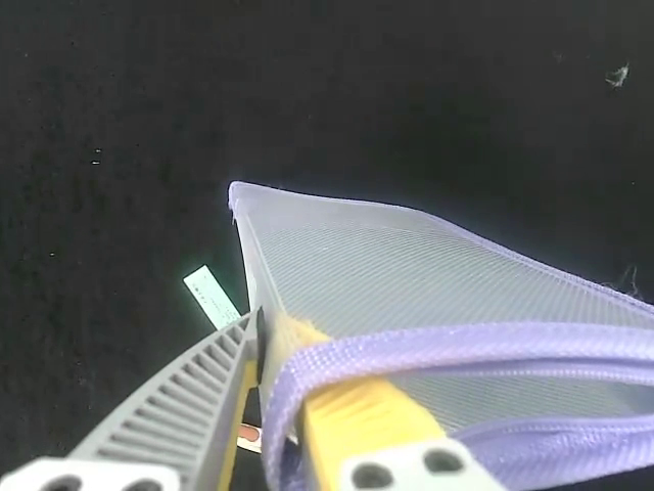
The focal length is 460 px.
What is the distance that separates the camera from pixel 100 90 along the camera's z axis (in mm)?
298

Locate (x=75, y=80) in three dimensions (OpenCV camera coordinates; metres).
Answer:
(-0.153, -0.101, 0.296)

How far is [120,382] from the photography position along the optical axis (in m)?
0.284

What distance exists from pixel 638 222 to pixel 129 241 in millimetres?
376

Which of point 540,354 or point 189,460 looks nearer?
point 189,460

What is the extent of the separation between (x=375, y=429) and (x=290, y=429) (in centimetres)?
2.5

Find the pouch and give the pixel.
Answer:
[409, 277]

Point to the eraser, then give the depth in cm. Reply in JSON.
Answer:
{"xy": [212, 297], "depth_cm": 29.6}

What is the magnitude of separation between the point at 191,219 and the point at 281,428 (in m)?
0.217

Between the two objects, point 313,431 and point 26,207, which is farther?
point 26,207

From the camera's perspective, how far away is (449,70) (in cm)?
34.5

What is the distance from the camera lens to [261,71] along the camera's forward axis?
0.319 meters

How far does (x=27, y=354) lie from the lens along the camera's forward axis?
27.6 centimetres

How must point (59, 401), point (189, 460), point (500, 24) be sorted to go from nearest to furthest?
point (189, 460)
point (59, 401)
point (500, 24)

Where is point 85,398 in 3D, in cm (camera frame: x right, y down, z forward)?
(-13.9, 9.5, 28.0)

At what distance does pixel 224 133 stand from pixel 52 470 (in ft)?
0.864

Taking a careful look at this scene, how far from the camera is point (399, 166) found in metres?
0.332

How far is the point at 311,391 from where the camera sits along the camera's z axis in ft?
0.323

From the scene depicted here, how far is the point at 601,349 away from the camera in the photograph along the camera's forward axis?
11.8 cm
